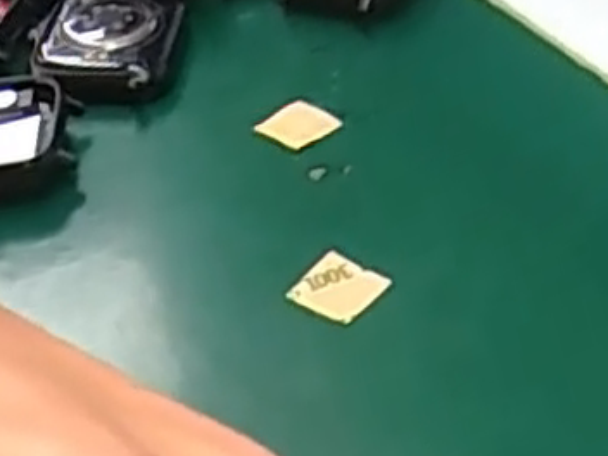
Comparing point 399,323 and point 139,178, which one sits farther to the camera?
point 139,178

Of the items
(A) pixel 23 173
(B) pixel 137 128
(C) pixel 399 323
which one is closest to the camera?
(C) pixel 399 323

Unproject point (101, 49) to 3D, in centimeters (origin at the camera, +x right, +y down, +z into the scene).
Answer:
(-5.1, -4.4, 29.4)

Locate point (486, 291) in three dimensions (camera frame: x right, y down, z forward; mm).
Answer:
(36, 13, 236)

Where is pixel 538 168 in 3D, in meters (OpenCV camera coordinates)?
(0.053, -0.013, 0.268)

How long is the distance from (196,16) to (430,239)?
0.365 ft

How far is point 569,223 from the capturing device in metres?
0.254

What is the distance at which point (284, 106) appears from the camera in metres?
0.283

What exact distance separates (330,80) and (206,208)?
2.10 inches

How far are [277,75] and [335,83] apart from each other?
0.017m

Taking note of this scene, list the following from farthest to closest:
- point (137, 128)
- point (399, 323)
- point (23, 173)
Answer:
point (137, 128) > point (23, 173) > point (399, 323)

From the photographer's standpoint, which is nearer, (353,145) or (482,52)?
(353,145)

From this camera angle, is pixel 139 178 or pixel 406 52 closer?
pixel 139 178

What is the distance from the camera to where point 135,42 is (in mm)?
298

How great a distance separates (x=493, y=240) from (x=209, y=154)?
6.9 centimetres

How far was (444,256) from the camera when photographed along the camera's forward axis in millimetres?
244

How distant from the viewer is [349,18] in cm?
30.8

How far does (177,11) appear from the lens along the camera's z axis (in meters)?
0.313

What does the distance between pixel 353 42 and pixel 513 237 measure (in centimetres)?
8.1

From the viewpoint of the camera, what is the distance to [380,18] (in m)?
0.310

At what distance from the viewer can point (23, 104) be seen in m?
0.279

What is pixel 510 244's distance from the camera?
24.7cm

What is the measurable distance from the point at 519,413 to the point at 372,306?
0.123ft
